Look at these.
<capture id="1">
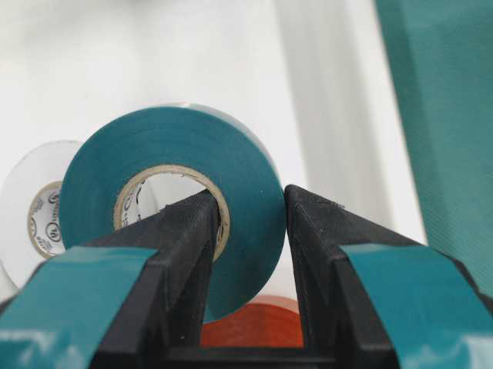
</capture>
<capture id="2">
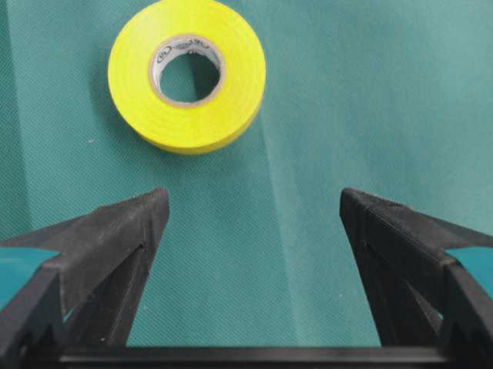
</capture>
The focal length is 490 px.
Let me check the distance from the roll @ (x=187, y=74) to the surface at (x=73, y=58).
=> roughly 58 mm
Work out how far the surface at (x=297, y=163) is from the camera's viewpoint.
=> roughly 243 mm
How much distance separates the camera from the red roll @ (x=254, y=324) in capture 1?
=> roughly 191 mm
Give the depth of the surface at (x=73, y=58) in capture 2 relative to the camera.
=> roughly 251 mm
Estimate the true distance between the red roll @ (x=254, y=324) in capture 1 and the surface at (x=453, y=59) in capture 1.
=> roughly 133 mm
